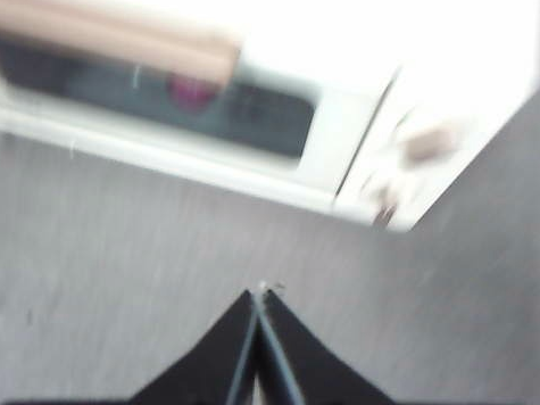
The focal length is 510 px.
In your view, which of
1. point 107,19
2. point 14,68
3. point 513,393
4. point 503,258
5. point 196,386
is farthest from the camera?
point 503,258

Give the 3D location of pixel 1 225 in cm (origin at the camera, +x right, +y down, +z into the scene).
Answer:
(-21.2, 1.8, 40.3)

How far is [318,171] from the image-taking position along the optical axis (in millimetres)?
365

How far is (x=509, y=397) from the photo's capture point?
0.389 metres

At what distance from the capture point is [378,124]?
0.982 ft

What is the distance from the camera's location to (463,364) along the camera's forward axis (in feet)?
1.296

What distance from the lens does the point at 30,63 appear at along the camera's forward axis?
0.334 m

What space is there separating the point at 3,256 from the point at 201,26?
25.4 centimetres

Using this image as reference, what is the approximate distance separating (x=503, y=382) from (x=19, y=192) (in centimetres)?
40.6

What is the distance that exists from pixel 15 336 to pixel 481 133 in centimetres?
34.0

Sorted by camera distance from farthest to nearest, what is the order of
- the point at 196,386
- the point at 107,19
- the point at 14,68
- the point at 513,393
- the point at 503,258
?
the point at 503,258
the point at 513,393
the point at 14,68
the point at 107,19
the point at 196,386

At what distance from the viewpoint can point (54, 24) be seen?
10.08 inches

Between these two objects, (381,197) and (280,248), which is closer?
(381,197)

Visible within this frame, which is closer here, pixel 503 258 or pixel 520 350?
pixel 520 350

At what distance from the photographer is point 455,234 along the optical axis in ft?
1.442

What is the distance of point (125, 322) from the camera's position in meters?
0.382

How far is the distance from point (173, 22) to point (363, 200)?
0.640 ft

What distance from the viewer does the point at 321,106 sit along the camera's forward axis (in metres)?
0.298

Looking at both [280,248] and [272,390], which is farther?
[280,248]

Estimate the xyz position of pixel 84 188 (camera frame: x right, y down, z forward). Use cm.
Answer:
(-15.4, -1.2, 42.3)

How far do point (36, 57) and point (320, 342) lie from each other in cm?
30.2

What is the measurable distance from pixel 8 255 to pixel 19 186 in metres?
0.059

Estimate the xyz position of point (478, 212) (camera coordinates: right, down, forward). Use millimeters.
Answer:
(181, 8, 450)
